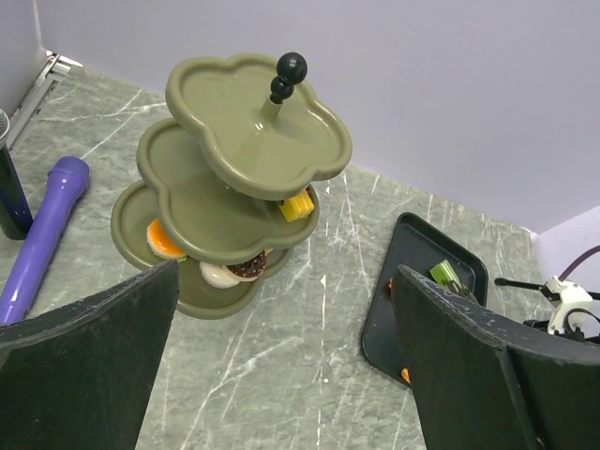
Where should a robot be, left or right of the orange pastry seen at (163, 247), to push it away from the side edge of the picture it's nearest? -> Left.
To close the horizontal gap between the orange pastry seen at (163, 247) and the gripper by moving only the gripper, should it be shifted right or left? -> Left.
